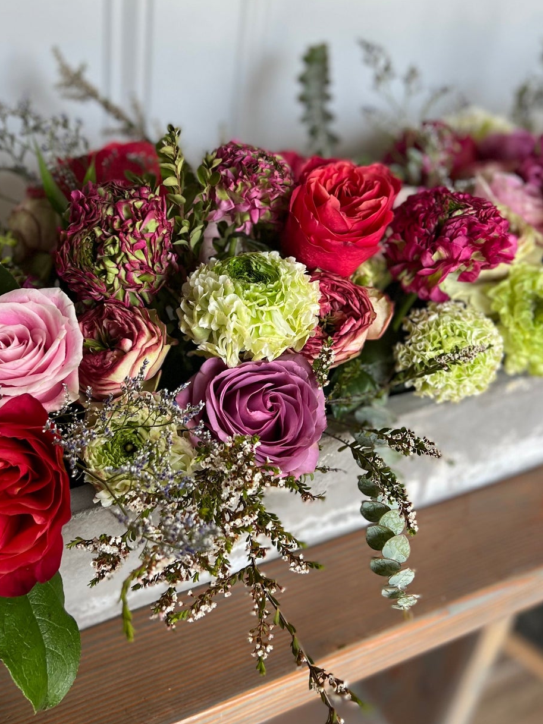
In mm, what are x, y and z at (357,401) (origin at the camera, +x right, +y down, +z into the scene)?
(67, 31, 683)

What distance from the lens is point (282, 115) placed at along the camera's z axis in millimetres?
1032

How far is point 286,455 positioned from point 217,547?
3.1 inches

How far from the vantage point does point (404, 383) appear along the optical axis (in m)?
0.69

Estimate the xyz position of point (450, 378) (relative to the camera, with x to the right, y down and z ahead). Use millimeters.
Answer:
(138, 12, 674)

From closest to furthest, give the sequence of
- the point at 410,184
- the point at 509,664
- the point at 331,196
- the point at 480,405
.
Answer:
the point at 331,196 → the point at 480,405 → the point at 410,184 → the point at 509,664

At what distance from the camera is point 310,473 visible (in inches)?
24.1

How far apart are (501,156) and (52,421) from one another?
2.14 ft

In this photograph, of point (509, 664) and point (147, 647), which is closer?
point (147, 647)

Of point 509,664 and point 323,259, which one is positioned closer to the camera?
point 323,259

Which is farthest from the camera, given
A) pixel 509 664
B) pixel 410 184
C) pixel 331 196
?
pixel 509 664

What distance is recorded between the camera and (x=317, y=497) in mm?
571

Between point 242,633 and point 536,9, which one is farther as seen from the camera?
point 536,9

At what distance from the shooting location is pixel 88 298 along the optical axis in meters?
0.59

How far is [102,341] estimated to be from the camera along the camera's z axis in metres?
0.58

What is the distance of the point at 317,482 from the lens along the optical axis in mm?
691

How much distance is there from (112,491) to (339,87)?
2.26 feet

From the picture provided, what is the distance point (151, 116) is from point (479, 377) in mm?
483

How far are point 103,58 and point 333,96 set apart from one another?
30cm

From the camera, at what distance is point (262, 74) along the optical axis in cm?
98

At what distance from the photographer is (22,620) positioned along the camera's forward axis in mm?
538

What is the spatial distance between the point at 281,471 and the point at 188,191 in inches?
8.7

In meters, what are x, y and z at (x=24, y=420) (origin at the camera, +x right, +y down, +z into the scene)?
(-0.15, 0.04, 0.52)
